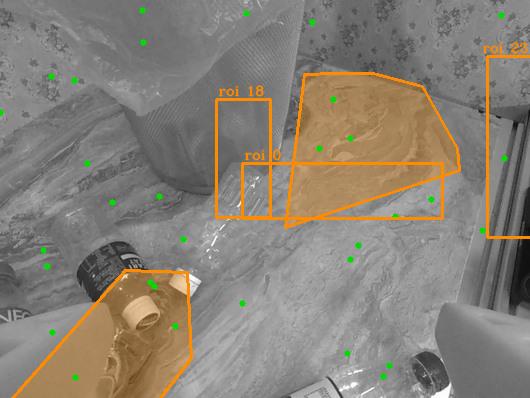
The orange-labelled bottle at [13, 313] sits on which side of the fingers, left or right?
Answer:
left
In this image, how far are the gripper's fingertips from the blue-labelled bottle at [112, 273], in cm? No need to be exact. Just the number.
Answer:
28
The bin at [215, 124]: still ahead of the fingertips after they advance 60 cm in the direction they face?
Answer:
No.
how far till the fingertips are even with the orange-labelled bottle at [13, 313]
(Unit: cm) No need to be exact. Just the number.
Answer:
16
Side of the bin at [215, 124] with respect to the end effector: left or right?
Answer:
left
